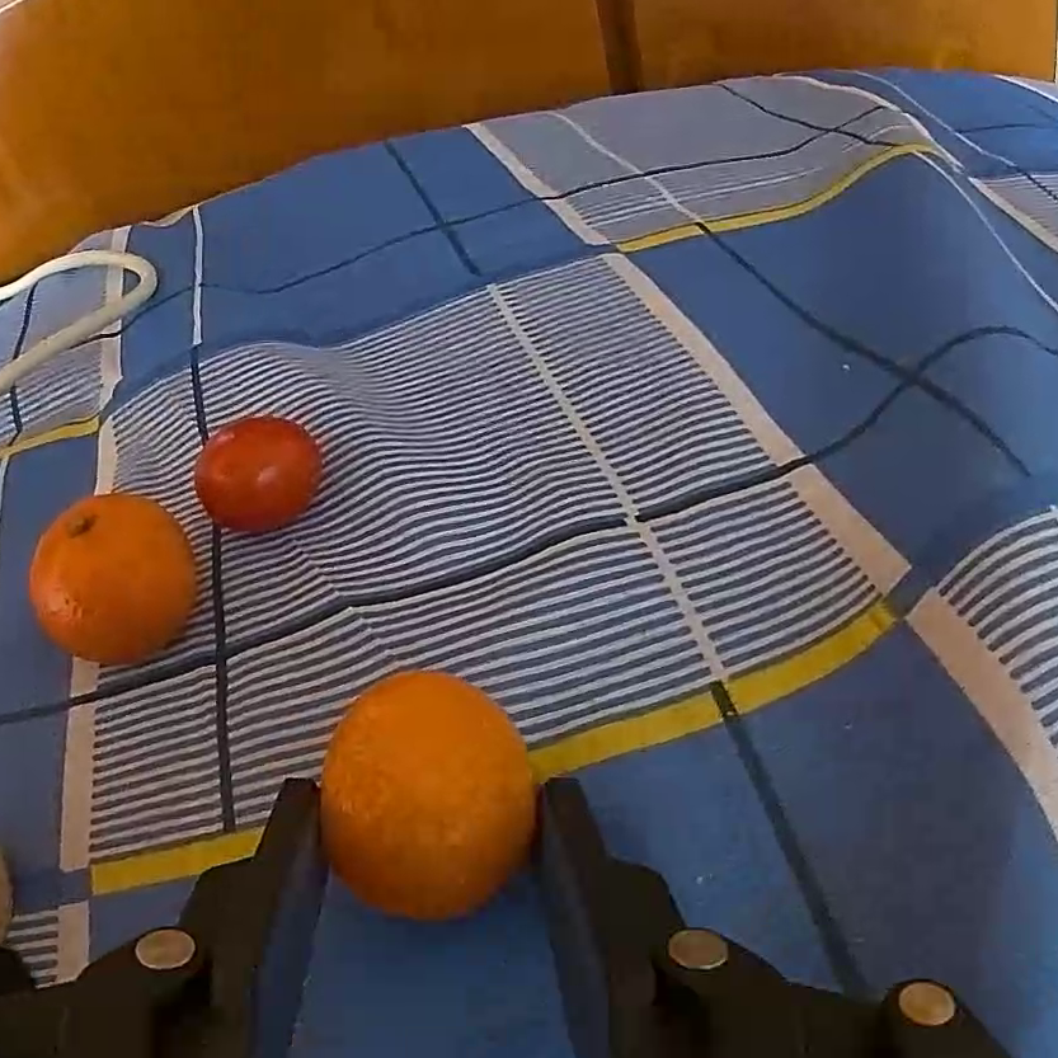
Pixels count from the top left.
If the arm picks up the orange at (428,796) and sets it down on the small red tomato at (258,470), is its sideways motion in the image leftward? yes
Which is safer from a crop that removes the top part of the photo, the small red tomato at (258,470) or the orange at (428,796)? the orange
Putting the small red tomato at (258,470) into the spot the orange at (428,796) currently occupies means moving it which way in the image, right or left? right
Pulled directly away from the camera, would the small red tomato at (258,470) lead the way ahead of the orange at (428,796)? yes
